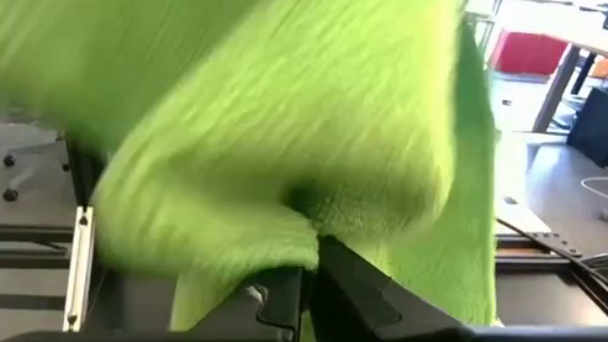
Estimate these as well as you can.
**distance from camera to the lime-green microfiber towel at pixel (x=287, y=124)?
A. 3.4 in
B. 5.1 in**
A

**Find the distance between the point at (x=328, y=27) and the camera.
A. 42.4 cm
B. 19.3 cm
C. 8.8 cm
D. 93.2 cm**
C

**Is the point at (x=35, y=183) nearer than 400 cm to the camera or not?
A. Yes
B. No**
A

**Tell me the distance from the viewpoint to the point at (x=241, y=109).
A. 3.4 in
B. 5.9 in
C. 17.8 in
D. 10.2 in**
A

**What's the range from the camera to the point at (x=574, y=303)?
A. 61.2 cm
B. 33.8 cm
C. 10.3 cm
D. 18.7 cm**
A

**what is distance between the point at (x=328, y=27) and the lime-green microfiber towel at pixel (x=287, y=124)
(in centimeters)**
2.2 cm

